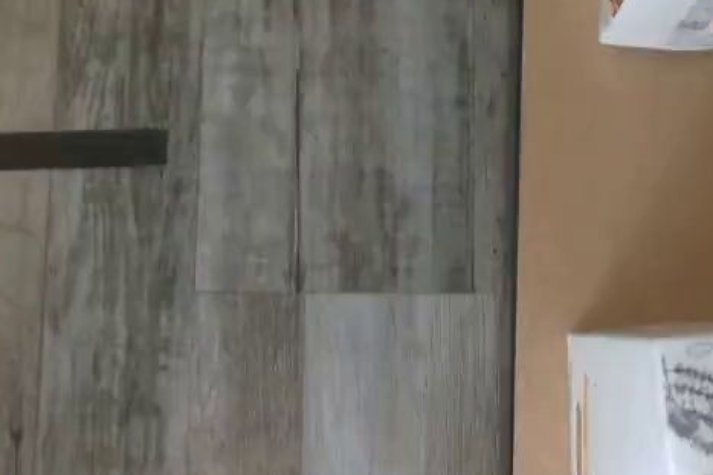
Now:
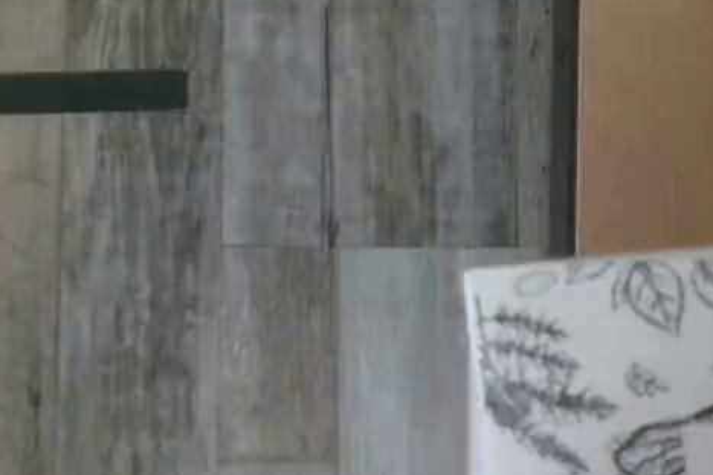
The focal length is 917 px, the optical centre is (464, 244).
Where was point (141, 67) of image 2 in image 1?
[125, 127]
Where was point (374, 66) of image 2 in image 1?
[341, 125]
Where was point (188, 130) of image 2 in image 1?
[166, 184]
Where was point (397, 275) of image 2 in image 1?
[360, 320]
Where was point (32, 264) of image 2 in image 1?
[18, 309]
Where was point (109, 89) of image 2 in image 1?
[94, 146]
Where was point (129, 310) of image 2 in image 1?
[106, 353]
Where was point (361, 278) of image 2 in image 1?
[325, 323]
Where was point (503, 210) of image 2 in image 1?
[460, 259]
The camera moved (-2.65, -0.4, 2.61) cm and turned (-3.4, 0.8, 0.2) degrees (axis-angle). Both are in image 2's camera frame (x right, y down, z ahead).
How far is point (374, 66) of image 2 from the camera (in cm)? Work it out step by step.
Match in image 1: (341, 125)
Lens distortion: small
With the camera's turn undone = (341, 125) rotated by (3.4, -0.8, -0.2) degrees = (326, 69)
Parallax in x = 326 - 374 = -48 px
Pixels from centre = 326 - 464 = -138 px
Depth = (focal length * move right - pixels from centre * move ahead) / parallax = (917 * (-2.65) - (-138) * 2.61) / (-48) = (-2430.05 - (-360.18)) / (-48) = -2069.87 / (-48) = 43.1 cm
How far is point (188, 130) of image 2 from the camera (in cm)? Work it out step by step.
Match in image 1: (166, 184)
Lens distortion: small
With the camera's turn undone = (166, 184) rotated by (3.4, -0.8, -0.2) degrees = (150, 130)
Parallax in x = 150 - 188 = -38 px
Pixels from centre = 150 - 464 = -314 px
Depth = (focal length * move right - pixels from centre * move ahead) / parallax = (917 * (-2.65) - (-314) * 2.61) / (-38) = (-2430.05 - (-819.54)) / (-38) = -1610.51 / (-38) = 42.4 cm
